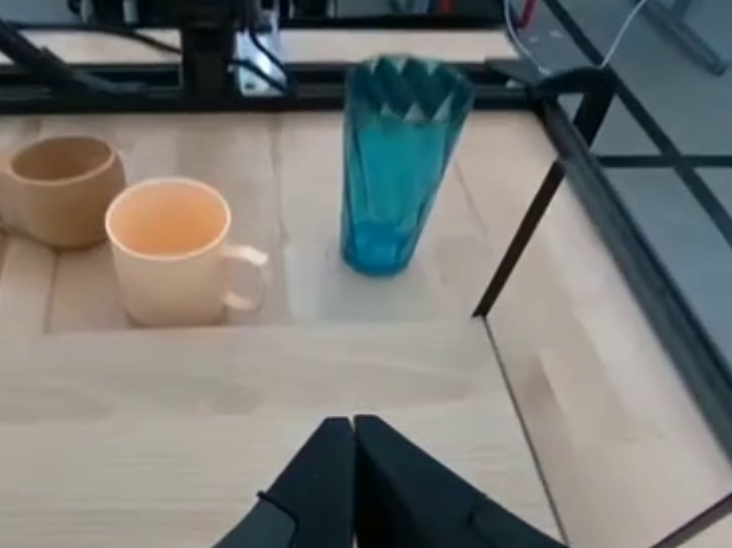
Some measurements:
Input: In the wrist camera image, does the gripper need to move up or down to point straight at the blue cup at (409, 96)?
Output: up
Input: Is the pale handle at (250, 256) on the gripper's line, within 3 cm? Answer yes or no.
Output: No
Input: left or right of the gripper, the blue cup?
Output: right
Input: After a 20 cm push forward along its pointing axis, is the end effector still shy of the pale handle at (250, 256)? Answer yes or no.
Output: Yes
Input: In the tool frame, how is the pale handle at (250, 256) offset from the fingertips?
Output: 3.7 cm to the left, then 5.2 cm down, then 33.7 cm forward
